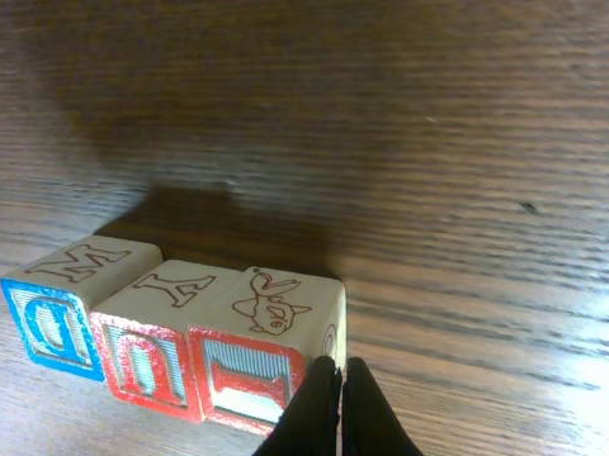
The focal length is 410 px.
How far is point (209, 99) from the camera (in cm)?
10.6
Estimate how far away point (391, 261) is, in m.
0.107
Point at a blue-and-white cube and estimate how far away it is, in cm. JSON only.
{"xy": [64, 284], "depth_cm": 10.8}
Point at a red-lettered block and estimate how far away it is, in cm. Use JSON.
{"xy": [140, 322], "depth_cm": 9.9}
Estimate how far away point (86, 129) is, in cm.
12.2
